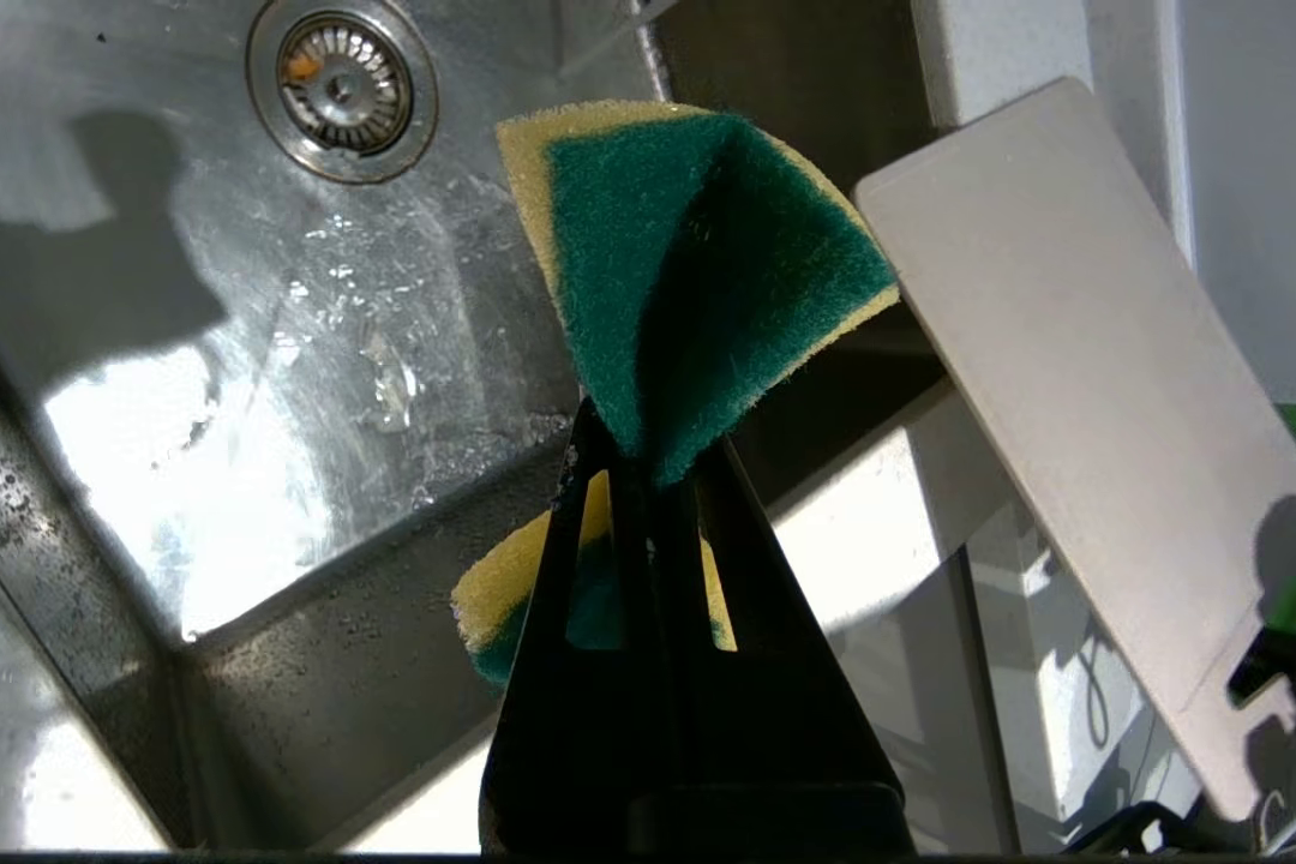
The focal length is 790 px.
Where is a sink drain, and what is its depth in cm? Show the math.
Location: (341, 76)
Opposite edges: (252, 91), (435, 91)
Size in the image = 435 − 252 = 183 px
True size ≈ 11.1 cm
Depth = focal length × true size / size in the image = 790 × 11.1 / 183 = 47.9 cm
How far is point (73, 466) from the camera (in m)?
0.409
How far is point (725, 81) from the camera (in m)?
0.548
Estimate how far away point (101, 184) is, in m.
0.408
